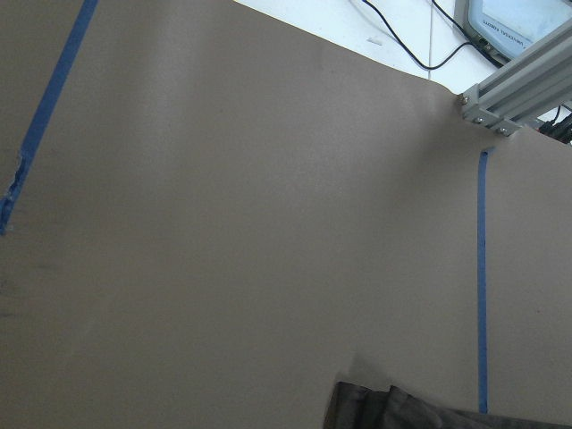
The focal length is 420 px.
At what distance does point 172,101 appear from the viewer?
0.335 m

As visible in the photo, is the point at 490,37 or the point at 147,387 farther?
the point at 490,37

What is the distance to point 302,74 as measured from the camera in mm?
389

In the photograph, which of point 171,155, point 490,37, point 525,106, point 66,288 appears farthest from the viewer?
point 490,37

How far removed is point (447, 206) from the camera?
409 mm

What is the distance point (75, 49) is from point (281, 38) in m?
0.178

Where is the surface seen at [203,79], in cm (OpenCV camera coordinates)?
(-7.0, -11.6, 35.1)

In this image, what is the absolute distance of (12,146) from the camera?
0.284 metres

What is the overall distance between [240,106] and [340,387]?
0.797 feet

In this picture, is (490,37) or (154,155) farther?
(490,37)

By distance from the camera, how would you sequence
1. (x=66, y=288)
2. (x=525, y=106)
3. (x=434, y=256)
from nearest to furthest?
(x=66, y=288), (x=434, y=256), (x=525, y=106)

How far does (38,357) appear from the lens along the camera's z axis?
0.257 meters

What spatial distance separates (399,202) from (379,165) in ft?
0.130

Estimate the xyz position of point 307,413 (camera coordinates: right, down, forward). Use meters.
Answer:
(0.015, 0.145, 0.307)

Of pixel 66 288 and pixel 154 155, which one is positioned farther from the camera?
pixel 154 155

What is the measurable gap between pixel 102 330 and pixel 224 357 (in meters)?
0.085

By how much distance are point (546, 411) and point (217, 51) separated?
44.5cm

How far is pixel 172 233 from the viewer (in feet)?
1.008

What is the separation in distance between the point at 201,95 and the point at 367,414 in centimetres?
28.8

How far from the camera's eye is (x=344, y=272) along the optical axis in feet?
1.147

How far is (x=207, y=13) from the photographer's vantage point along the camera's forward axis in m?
0.370

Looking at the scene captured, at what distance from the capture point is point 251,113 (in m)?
0.359

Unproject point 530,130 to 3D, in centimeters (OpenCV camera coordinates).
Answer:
(28.5, -10.2, 48.5)
